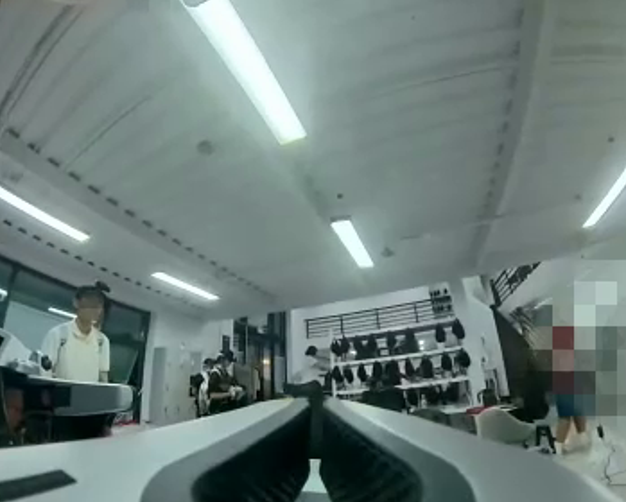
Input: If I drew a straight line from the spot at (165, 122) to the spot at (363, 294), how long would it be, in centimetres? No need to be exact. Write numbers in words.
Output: three hundred sixty-eight centimetres
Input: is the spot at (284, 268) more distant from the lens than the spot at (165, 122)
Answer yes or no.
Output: yes
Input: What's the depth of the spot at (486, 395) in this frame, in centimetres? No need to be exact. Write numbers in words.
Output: two hundred thirty centimetres
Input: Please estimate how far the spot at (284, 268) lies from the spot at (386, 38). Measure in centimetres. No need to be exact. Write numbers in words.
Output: three hundred thirty centimetres
